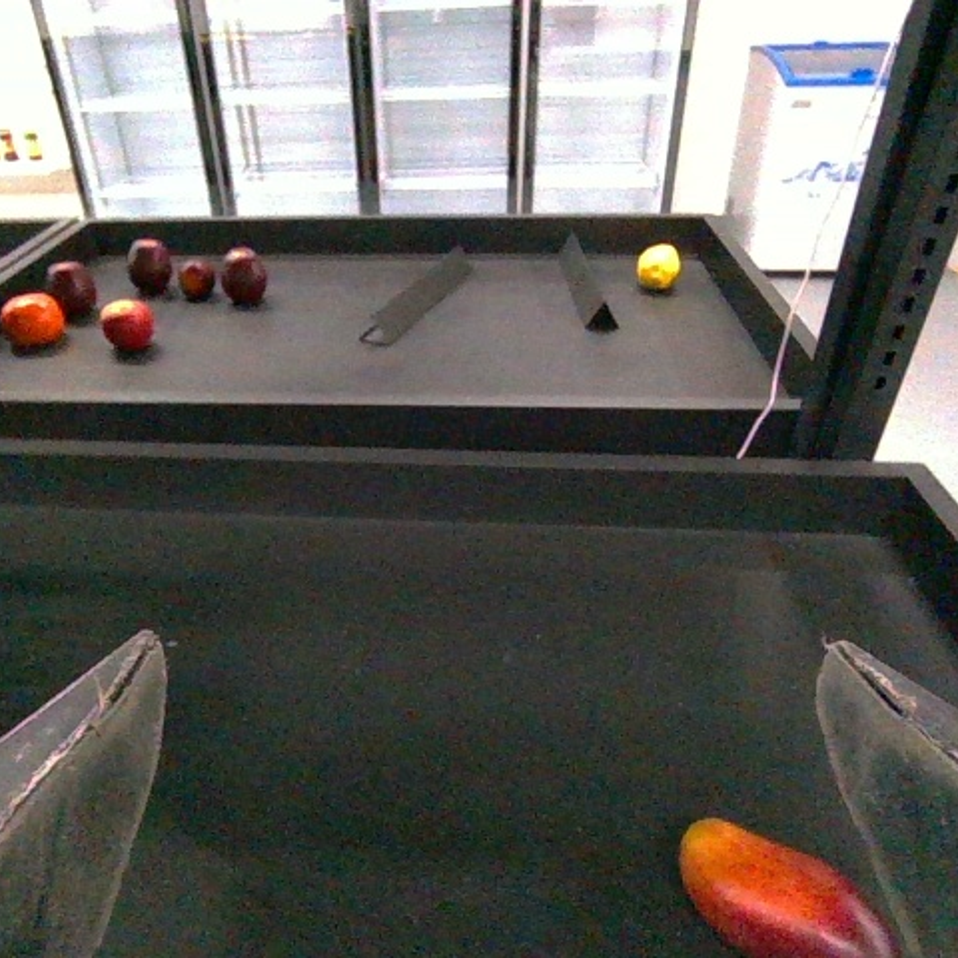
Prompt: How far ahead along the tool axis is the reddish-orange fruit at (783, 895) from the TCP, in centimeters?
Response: Roughly 18.9 centimeters ahead of the tips.

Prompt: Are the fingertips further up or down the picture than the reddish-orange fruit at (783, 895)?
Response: In the picture, the fingertips appear further up.

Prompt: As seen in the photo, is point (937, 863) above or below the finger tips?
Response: Point (937, 863) appears below the finger tips in the photo.

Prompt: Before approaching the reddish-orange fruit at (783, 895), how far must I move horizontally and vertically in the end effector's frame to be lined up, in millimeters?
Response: It's 189 millimeters to the right and 343 millimeters down in the gripper's frame.

